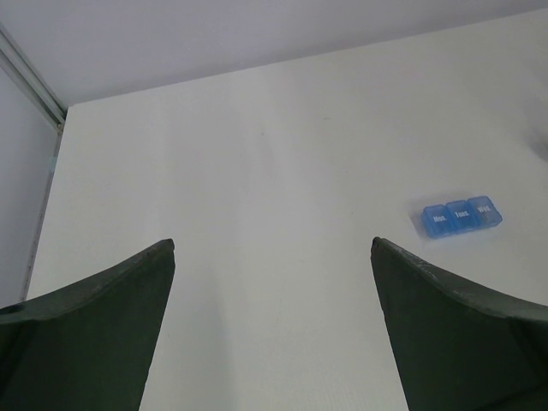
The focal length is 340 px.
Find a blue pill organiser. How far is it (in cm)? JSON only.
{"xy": [471, 214], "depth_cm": 40.3}
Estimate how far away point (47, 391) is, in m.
0.071
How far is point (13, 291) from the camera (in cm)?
44.4
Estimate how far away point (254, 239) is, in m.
0.436
